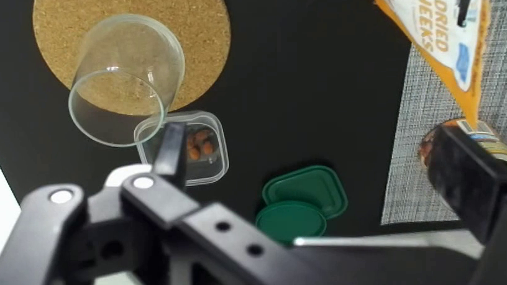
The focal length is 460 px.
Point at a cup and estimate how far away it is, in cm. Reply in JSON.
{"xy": [130, 66], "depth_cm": 34.2}
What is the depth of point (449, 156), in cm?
14.7
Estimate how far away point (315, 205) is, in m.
0.551
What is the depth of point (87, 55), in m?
0.364
